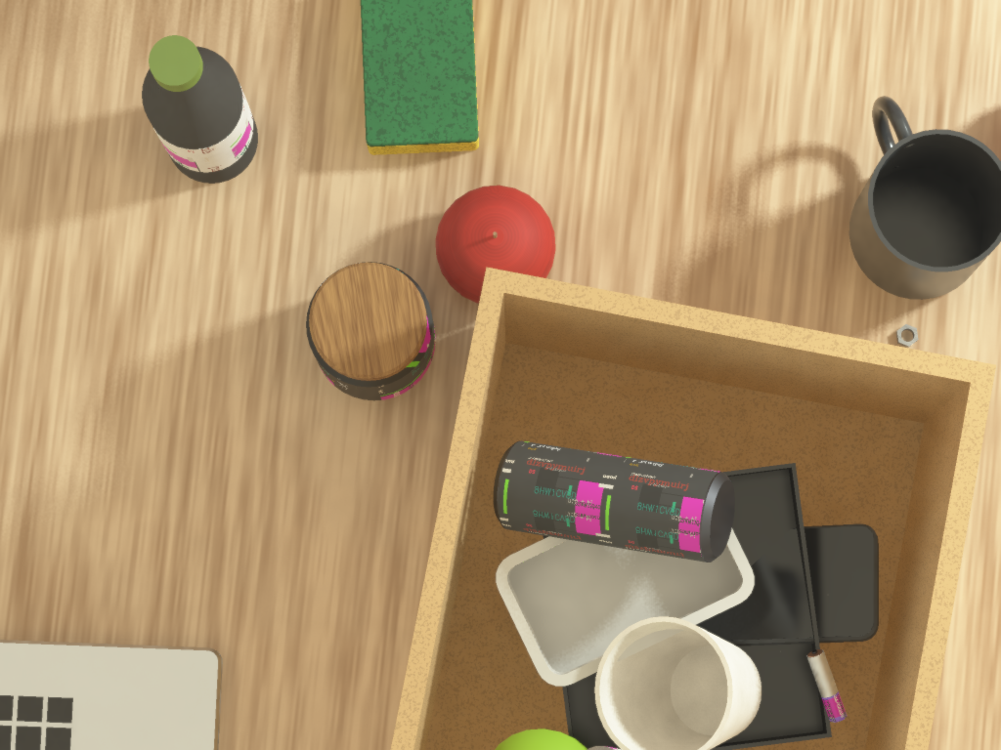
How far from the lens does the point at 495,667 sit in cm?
205.1

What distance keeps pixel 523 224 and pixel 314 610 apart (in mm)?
283

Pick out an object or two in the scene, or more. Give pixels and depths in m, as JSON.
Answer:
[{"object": "can", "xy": [614, 501], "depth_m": 1.850}, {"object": "cup", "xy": [675, 688], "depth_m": 1.939}]

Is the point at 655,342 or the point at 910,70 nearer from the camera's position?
the point at 655,342

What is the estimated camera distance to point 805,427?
6.787 feet

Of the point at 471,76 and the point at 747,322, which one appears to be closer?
the point at 747,322

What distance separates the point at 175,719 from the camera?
2.039 meters

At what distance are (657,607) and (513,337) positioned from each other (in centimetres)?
22.6

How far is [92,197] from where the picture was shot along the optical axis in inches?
82.42

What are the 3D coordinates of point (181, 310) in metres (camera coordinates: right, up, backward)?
(-0.207, 0.042, -2.084)

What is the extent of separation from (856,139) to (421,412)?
1.100 ft

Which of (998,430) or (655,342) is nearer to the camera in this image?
(655,342)

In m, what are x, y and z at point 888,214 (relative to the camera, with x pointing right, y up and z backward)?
(0.251, 0.104, -2.085)

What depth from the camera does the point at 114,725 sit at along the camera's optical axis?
2.039 meters

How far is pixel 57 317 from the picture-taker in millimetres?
2084

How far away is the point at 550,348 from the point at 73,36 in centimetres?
37.6

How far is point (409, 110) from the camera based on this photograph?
81.25 inches

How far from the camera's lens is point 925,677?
1.833 m
